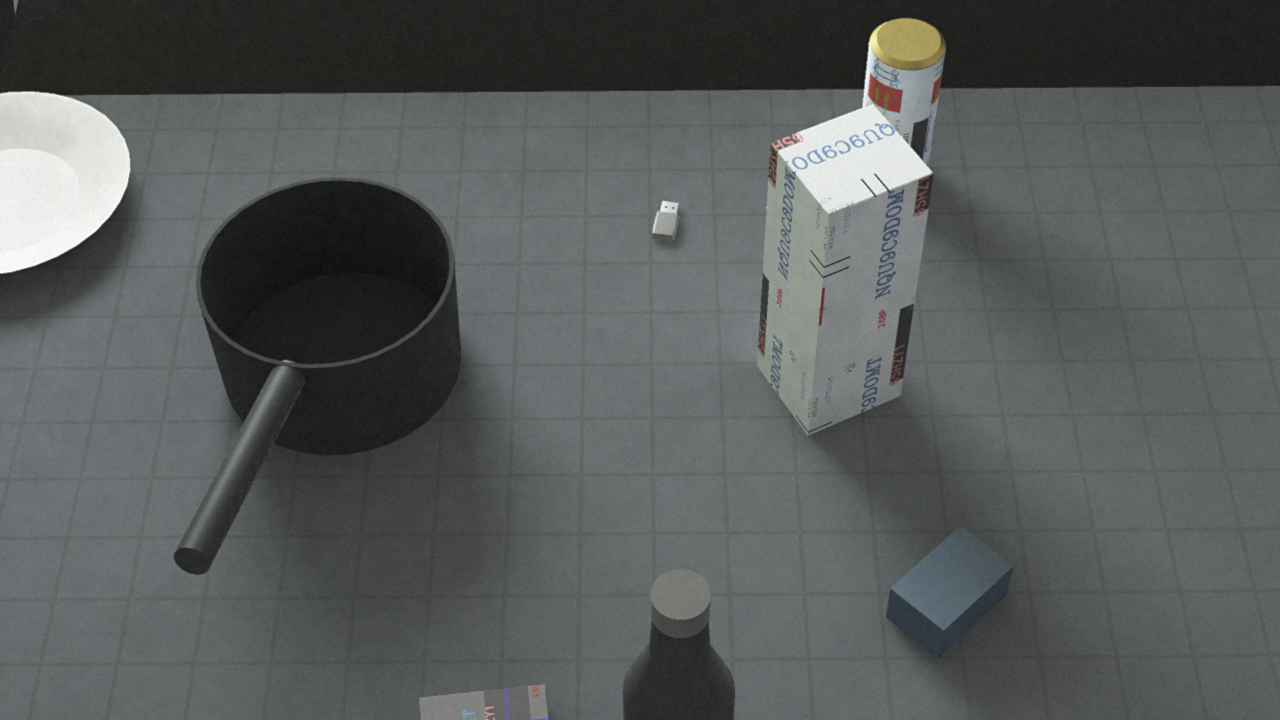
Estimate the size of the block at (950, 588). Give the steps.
Physical span ≈ 7.5 cm
Edges: (905, 631), (993, 550)
Apparent span = √((993 − 905)² + (631 − 550)²) = 120 px
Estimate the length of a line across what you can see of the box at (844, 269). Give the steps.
Physical span ≈ 10.1 cm
Edges: (763, 265), (918, 274)
Apparent span = √((918 − 763)² + (274 − 265)²) = 155 px
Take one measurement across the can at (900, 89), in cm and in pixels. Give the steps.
Physical span ≈ 5.1 cm
Edges: (865, 85), (938, 95)
Apparent span = √((938 − 865)² + (95 − 85)²) = 74 px
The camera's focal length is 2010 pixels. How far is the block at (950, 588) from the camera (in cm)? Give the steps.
Distance from the camera = focal length × physical span ÷ apparent span = 2010 × 7.5 ÷ 120 = 125.6 cm
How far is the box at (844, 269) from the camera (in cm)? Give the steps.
Distance from the camera = focal length × physical span ÷ apparent span = 2010 × 10.1 ÷ 155 = 131.0 cm
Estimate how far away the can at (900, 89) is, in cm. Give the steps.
Distance from the camera = focal length × physical span ÷ apparent span = 2010 × 5.1 ÷ 74 = 138.5 cm
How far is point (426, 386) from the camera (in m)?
1.341
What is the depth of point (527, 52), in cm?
188.1
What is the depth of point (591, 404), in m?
1.376
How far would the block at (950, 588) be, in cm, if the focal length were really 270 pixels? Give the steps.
Distance from the camera = focal length × physical span ÷ apparent span = 270 × 7.5 ÷ 120 = 16.9 cm
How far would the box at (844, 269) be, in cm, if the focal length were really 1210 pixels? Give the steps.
Distance from the camera = focal length × physical span ÷ apparent span = 1210 × 10.1 ÷ 155 = 78.8 cm
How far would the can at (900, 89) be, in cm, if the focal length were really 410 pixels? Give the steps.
Distance from the camera = focal length × physical span ÷ apparent span = 410 × 5.1 ÷ 74 = 28.3 cm
